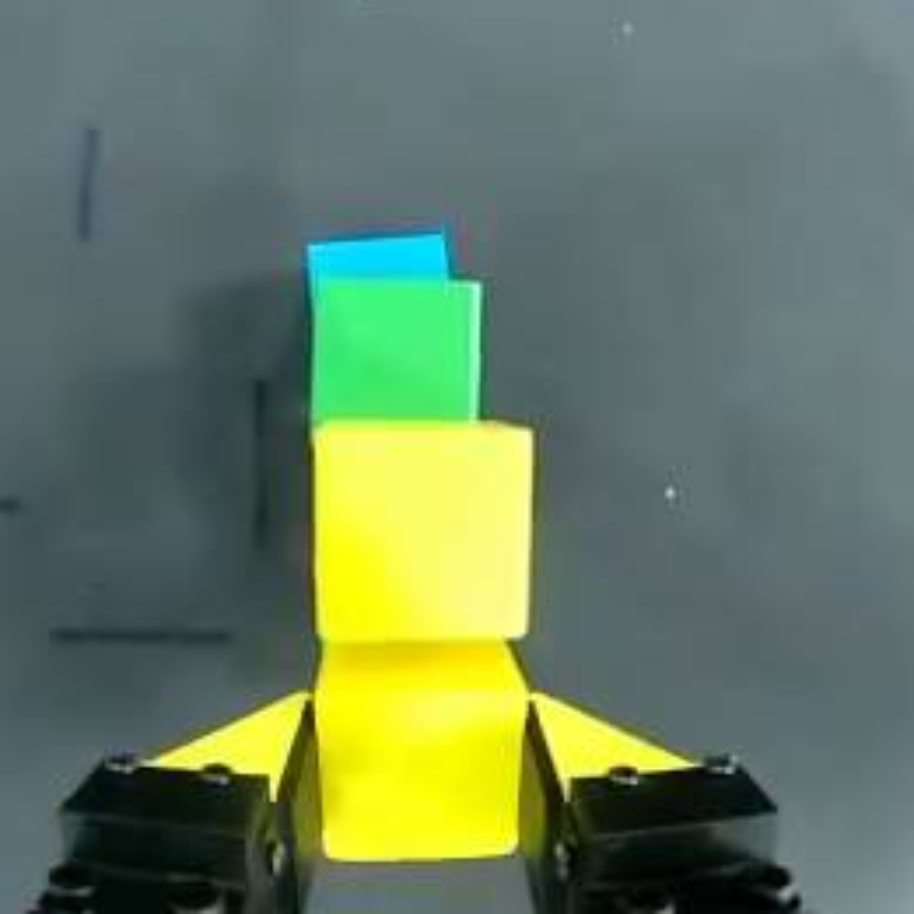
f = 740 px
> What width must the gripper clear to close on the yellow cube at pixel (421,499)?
approximately 3.0 cm
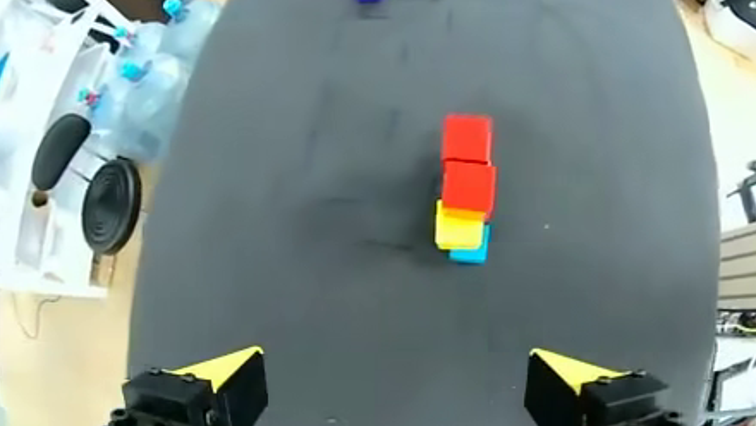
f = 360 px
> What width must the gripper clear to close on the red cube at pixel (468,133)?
approximately 3.0 cm
